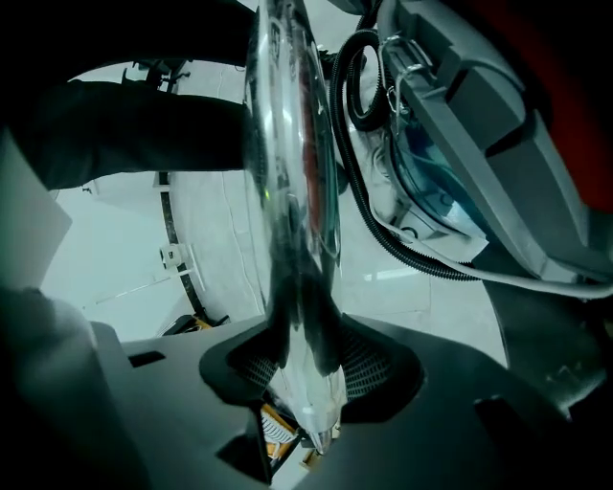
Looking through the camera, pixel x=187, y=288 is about 46.4 inches away.
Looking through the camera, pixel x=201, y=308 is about 49.2 inches away.
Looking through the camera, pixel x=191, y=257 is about 40.9 inches away.
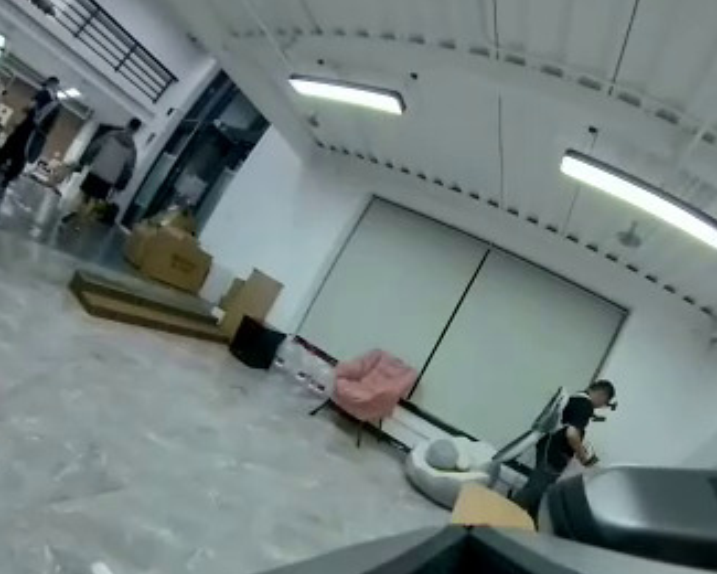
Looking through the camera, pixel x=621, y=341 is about 105.6 inches away.
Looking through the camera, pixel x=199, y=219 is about 235.0 inches away.
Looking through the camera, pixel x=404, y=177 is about 168.7 inches away.
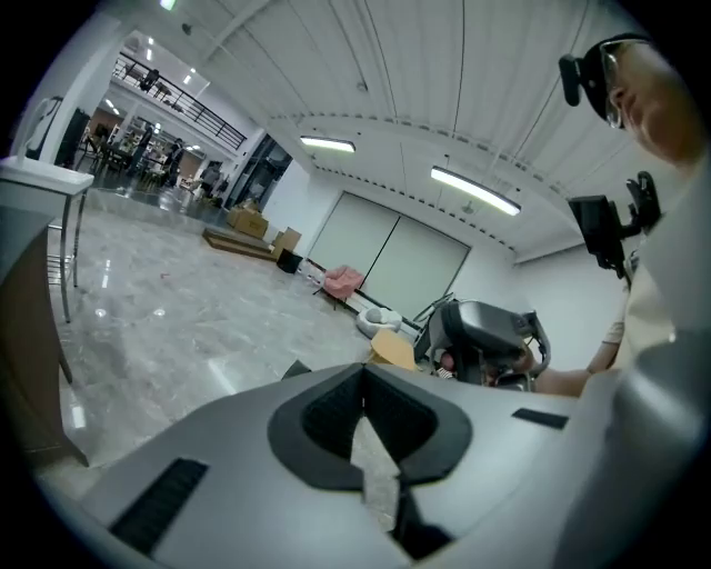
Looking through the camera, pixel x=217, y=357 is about 36.4 inches away.
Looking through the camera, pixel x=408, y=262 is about 141.9 inches away.
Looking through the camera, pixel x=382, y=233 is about 149.7 inches away.
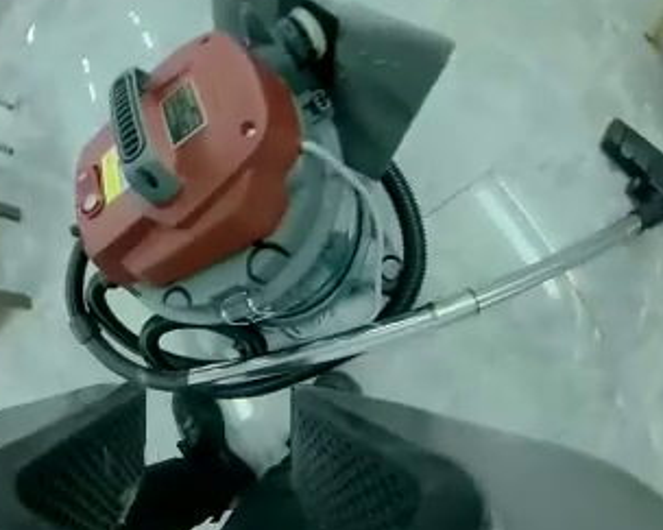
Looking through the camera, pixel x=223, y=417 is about 24.8 inches away.
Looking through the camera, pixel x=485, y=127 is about 23.9 inches away.
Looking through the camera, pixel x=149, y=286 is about 12.0 inches away.
